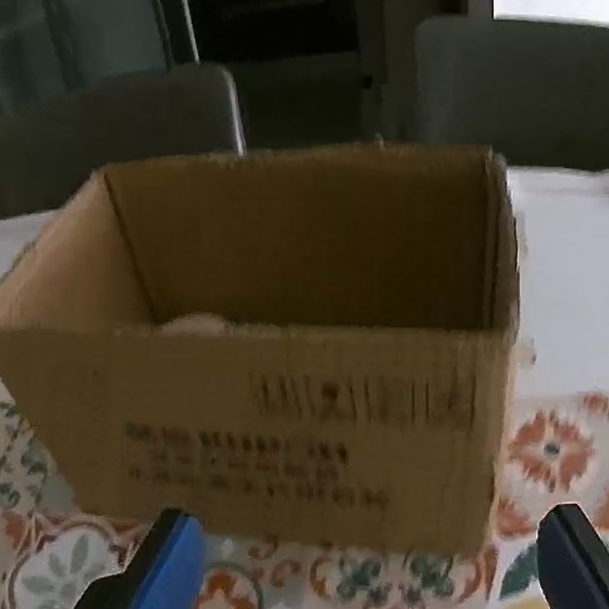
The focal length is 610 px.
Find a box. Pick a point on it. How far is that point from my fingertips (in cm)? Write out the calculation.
Where the fingertips would meet: pixel (373, 526), depth ~ 12.9 cm
Box: pixel (345, 408), depth ~ 22.2 cm
Forward = object depth - fingertip depth = 22.2 - 12.9 = 9.3 cm
Right of the fingertips ~ -0.9 cm
Down from the fingertips ~ -1.9 cm
Total distance = sqrt(forward**2 + right**2 + down**2) = sqrt(9.3**2 + (-0.9)**2 + (-1.9)**2) = 9.5 cm
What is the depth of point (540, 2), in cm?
114.7
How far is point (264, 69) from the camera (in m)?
3.02
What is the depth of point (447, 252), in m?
0.34
